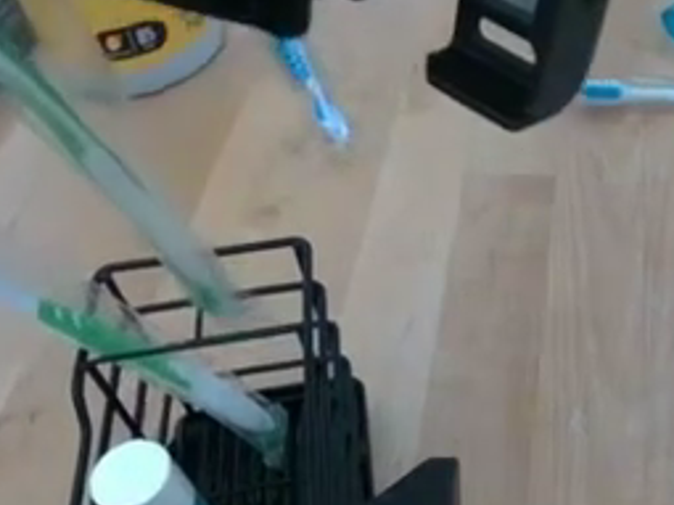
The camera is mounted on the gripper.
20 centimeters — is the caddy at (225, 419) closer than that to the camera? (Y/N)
N
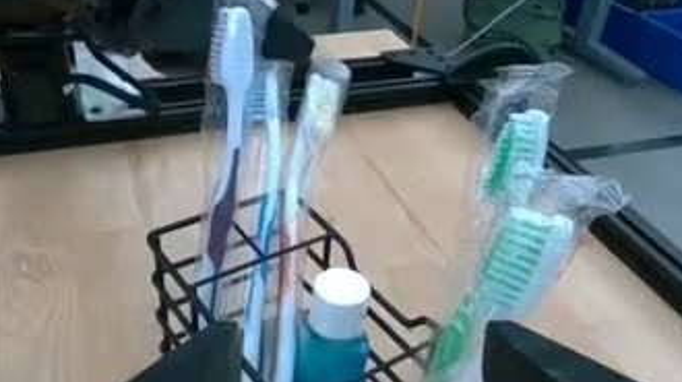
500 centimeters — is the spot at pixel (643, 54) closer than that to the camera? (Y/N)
Y
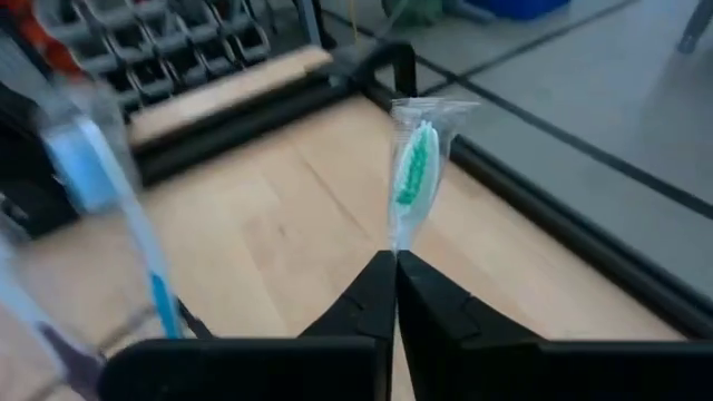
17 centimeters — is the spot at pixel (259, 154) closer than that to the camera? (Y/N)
N
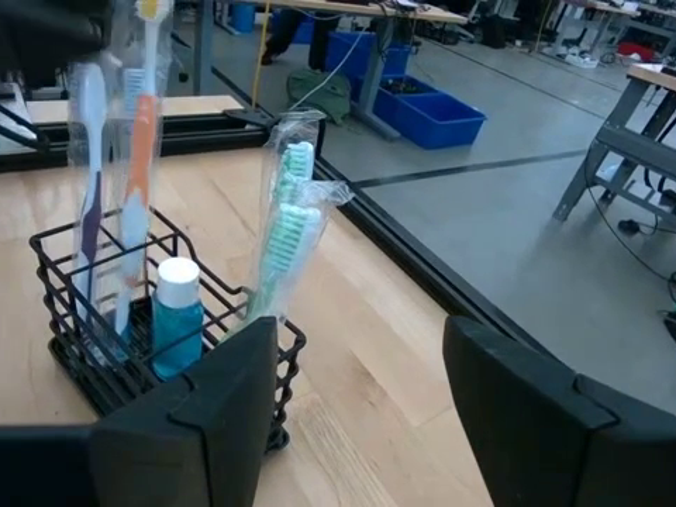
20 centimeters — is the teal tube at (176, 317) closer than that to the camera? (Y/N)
N
